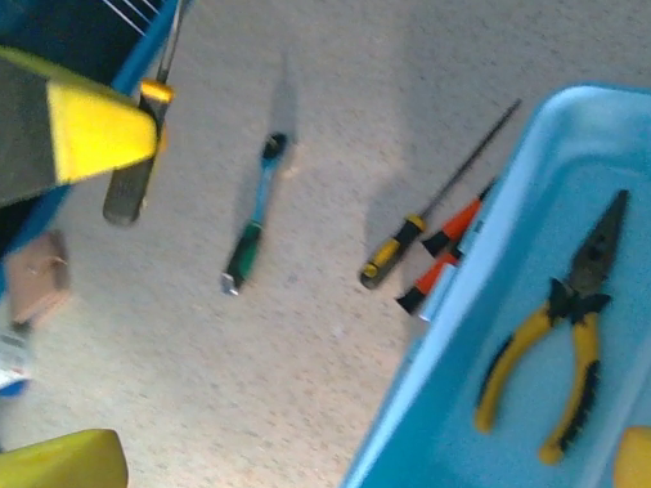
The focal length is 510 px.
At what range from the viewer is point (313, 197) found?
0.426 m

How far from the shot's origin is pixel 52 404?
0.503 metres

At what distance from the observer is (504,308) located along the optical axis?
0.297 m

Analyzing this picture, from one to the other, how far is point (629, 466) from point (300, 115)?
43.1cm

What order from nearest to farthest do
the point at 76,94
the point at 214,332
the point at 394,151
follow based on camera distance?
the point at 76,94 → the point at 394,151 → the point at 214,332

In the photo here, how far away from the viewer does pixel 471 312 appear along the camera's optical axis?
0.899ft

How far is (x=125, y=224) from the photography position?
0.214 meters

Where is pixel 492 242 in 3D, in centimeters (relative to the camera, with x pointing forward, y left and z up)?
(26.4, -8.9, 0.1)

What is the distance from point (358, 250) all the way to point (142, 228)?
0.880ft

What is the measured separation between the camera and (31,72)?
0.571 feet

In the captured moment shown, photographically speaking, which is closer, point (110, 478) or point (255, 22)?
point (110, 478)

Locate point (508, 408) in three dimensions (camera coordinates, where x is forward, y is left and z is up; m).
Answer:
(0.275, -0.104, -0.093)

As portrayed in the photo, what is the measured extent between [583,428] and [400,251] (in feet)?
0.523

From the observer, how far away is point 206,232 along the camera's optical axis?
18.96 inches

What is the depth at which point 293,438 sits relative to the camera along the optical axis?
0.347 metres

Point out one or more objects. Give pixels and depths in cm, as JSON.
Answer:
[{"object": "yellow-and-black screwdriver", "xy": [411, 224], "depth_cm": 35.1}]

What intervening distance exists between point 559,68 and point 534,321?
0.189 m

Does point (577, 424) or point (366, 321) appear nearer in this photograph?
point (577, 424)
